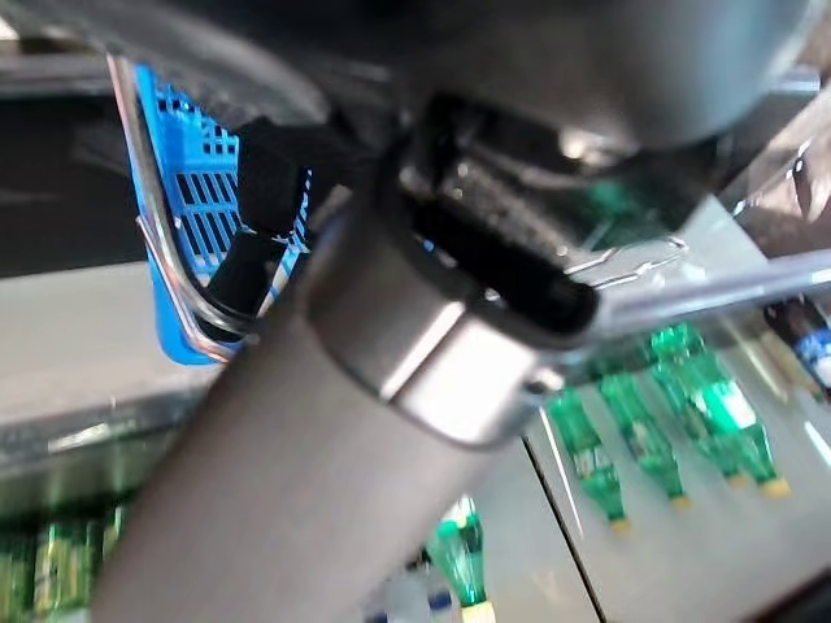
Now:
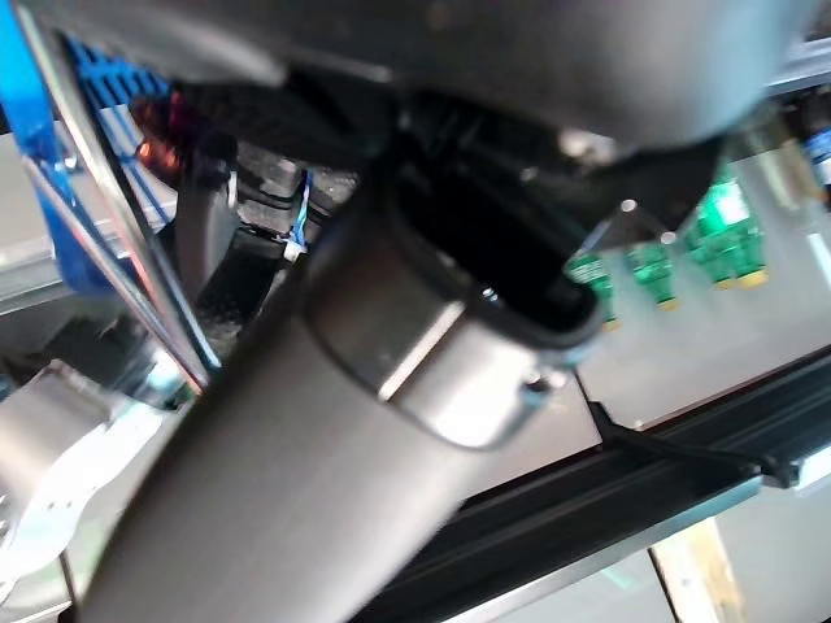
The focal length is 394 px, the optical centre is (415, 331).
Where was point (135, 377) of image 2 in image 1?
out of view
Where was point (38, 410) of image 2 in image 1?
out of view
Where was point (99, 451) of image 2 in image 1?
out of view
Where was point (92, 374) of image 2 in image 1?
out of view
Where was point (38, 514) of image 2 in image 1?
out of view
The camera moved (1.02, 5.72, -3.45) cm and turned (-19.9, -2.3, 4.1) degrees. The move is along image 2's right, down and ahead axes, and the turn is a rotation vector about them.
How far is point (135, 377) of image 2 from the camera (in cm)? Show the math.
Same point in image 1: out of view, so can't triangulate
Depth by eye ≈ 19.7 cm
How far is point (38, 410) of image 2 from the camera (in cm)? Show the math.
Same point in image 1: out of view, so can't triangulate
Depth by eye ≈ 18.3 cm
